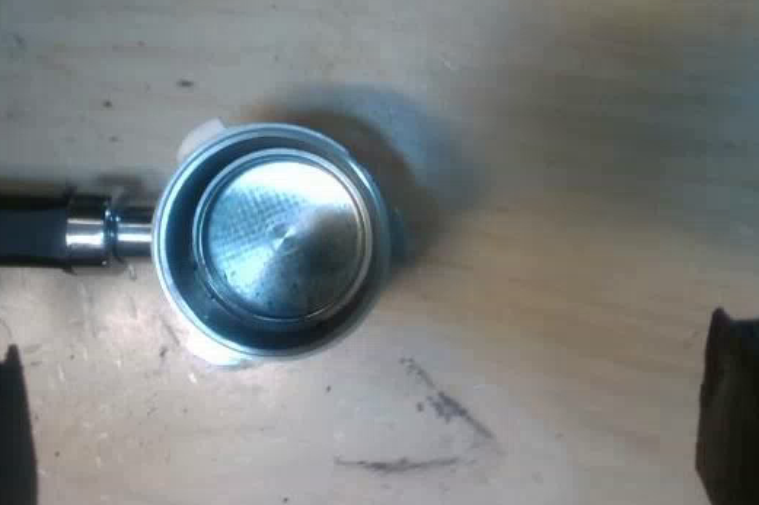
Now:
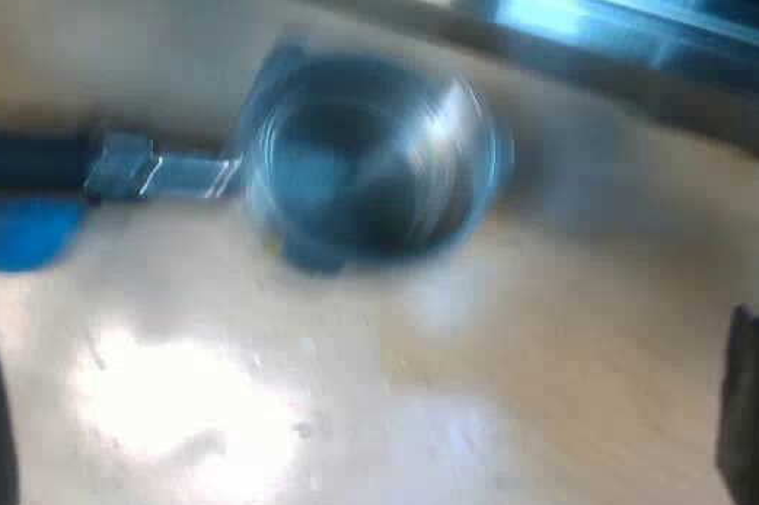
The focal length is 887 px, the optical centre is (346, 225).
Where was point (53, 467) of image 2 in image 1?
out of view
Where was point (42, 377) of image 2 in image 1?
out of view
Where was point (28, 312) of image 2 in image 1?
out of view
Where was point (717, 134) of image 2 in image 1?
out of view
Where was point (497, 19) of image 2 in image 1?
out of view
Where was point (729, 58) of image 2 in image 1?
out of view
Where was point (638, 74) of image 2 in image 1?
out of view
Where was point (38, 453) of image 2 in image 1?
out of view
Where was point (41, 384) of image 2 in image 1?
out of view
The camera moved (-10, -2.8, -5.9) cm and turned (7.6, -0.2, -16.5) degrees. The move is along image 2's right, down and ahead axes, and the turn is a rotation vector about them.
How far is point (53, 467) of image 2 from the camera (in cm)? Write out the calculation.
In image 1: out of view, so can't triangulate
Depth by eye ≈ 34.8 cm
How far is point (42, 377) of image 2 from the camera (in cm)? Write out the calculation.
In image 1: out of view, so can't triangulate
Depth by eye ≈ 35.2 cm
